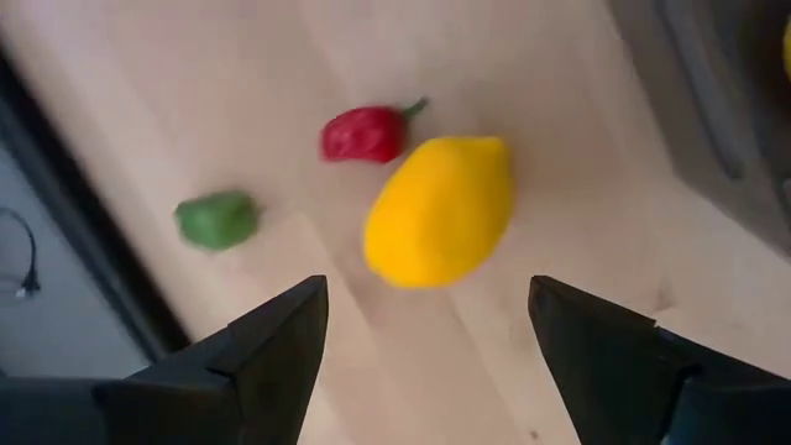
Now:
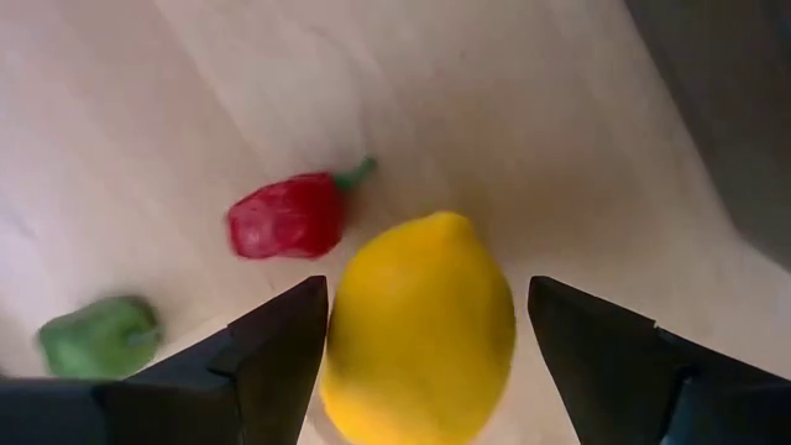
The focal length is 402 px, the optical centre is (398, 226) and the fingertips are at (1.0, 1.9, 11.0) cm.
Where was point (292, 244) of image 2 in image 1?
[366, 152]
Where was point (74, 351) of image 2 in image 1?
[206, 217]
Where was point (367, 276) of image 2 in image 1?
[417, 173]
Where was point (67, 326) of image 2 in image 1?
[203, 201]
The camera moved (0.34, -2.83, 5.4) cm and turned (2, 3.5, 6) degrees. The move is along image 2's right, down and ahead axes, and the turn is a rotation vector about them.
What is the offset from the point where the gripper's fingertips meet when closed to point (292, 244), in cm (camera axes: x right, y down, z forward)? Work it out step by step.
Match in image 1: (366, 152)
Lens distortion: small
With the camera's turn undone = (366, 152) rotated by (-2, -3.5, -6) degrees = (335, 171)
Shift in y = 171 - 244 = -73 px
Pixels from centre = 171 - 226 = -55 px
Depth = (focal length · move down - pixels from centre · move ahead) / shift = (402 · (-2.83) - (-55) · 5.4) / (-73) = (-1137.66 - (-297)) / (-73) = -840.66 / (-73) = 11.5 cm
Right of the camera = (x - centre x) · depth / focal length = (292 - 398) · 11.5 / 402 = -3.0 cm
Down from the camera = (y - centre y) · depth / focal length = (244 - 226) · 11.5 / 402 = 0.5 cm
Offset = (right, down, depth) - fingertips = (-3.0, 0.5, 11.5) - (1.0, 1.9, 11.0) = (-4.0, -1.4, 0.5) cm
Is that point where the fingertips would close? maybe
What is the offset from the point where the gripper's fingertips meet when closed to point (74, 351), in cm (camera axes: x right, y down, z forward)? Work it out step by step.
Match in image 1: (206, 217)
Lens distortion: small
With the camera's turn undone = (206, 217) rotated by (-2, -3.5, -6) degrees = (176, 253)
Shift in x = 176 - 74 = 102 px
Pixels from centre = 176 - 398 = -222 px
Depth = (focal length · move right - pixels from centre · move ahead) / shift = (402 · 0.34 - (-222) · 5.4) / 102 = (136.68 - (-1198.8)) / 102 = 1335.48 / 102 = 13.1 cm
Right of the camera = (x - centre x) · depth / focal length = (74 - 398) · 13.1 / 402 = -10.6 cm
Down from the camera = (y - centre y) · depth / focal length = (351 - 226) · 13.1 / 402 = 4.1 cm
Offset = (right, down, depth) - fingertips = (-10.6, 4.1, 13.1) - (1.0, 1.9, 11.0) = (-11.6, 2.2, 2.1) cm
Is that point where the fingertips would close? no
